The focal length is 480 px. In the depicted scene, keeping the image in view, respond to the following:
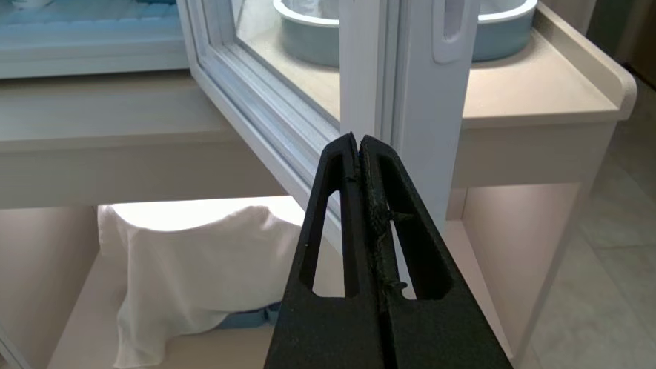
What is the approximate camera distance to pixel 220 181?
1.799ft

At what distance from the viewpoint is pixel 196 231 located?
29.80 inches

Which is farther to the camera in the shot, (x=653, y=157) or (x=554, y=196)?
(x=653, y=157)

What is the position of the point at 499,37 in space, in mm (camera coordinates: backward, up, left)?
(-594, 181, -211)

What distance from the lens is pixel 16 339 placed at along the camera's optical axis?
763 mm

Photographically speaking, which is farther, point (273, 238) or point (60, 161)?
point (273, 238)

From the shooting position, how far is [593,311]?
4.529 feet

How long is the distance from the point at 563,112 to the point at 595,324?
108.0cm

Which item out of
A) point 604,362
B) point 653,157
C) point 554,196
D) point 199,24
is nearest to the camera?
point 199,24

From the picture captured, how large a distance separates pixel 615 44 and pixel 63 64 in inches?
100.16

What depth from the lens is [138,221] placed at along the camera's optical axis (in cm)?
75.9

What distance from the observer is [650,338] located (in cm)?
132.1

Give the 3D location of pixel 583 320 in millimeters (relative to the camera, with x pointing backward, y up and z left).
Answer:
(-1360, -380, -714)

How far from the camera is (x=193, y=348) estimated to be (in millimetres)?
852

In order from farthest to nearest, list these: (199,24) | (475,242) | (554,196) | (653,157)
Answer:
(653,157)
(475,242)
(554,196)
(199,24)

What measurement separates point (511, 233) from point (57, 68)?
0.71 m

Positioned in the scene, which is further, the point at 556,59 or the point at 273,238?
the point at 273,238

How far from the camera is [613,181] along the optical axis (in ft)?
5.85

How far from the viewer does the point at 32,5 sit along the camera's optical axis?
2.115 feet

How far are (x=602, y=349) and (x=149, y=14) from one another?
4.427ft

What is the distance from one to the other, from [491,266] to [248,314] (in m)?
0.46

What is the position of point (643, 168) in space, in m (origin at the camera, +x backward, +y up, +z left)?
(-1.839, 0.060, -1.196)

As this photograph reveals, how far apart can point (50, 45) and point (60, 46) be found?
0.01 metres
